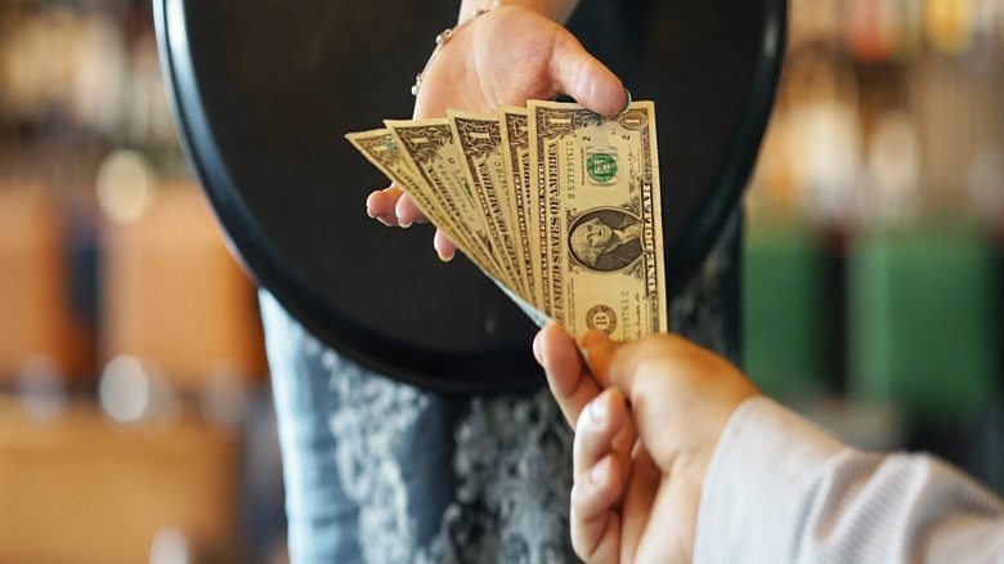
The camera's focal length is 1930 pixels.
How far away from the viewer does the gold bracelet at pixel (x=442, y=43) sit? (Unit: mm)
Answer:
Somewhere near 1021 mm.
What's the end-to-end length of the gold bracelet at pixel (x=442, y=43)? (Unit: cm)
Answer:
It's about 6.2 cm long.
